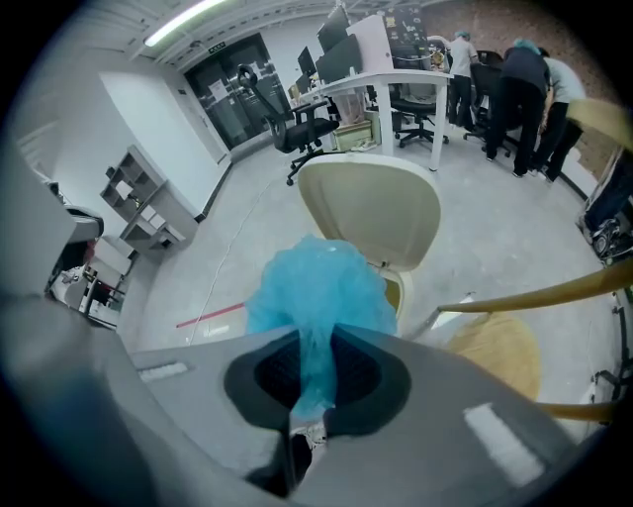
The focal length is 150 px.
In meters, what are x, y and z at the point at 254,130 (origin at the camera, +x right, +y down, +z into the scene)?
(-1.616, -2.945, 2.942)

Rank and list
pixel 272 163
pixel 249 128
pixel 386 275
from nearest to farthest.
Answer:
pixel 386 275
pixel 272 163
pixel 249 128

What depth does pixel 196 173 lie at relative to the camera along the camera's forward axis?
5.717ft

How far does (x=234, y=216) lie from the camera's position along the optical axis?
1448 mm

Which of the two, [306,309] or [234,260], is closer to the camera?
[306,309]

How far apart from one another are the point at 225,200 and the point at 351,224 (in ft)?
7.284

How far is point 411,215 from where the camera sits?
0.137 m

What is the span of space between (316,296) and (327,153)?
64.07 inches

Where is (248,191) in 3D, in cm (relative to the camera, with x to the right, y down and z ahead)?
(-89.8, -72.7, 171.0)

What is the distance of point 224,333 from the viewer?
0.734 meters

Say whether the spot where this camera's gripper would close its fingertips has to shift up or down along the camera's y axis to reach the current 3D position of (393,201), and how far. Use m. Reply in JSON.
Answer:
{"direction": "up", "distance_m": 0.101}

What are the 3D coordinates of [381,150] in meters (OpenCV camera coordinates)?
(0.681, -1.103, 1.413)

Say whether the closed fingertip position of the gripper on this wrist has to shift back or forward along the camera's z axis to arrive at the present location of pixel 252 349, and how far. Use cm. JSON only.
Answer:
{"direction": "back", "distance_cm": 4.8}

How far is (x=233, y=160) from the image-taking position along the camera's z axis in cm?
304.4

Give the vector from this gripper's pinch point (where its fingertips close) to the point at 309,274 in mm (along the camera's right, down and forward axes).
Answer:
(-2, -32, 16)

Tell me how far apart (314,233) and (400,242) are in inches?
31.24

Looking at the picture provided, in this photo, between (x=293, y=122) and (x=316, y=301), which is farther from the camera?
(x=293, y=122)

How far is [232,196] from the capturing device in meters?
1.812

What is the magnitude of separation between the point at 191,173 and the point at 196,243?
1131 mm

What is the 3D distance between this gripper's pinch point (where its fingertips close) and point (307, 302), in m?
0.013

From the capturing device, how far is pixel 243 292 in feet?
2.814

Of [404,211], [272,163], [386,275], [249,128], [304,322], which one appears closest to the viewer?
[304,322]

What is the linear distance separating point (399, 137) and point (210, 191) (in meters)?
2.848

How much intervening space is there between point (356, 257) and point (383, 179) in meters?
0.074

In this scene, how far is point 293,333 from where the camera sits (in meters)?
0.091

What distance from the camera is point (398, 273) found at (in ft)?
0.899

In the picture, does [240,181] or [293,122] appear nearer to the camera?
[240,181]
